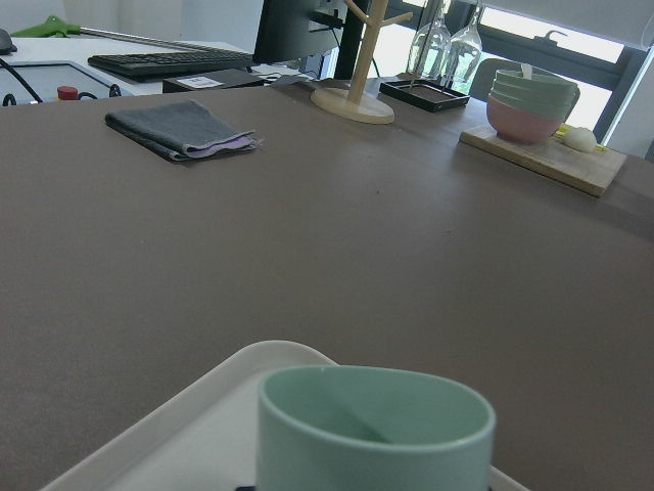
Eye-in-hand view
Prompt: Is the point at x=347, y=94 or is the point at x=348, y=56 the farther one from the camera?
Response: the point at x=348, y=56

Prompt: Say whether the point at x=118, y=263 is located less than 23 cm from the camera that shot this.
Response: nope

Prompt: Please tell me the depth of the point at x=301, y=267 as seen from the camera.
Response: 37.2 cm

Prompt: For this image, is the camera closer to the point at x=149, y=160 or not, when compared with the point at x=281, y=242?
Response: nope

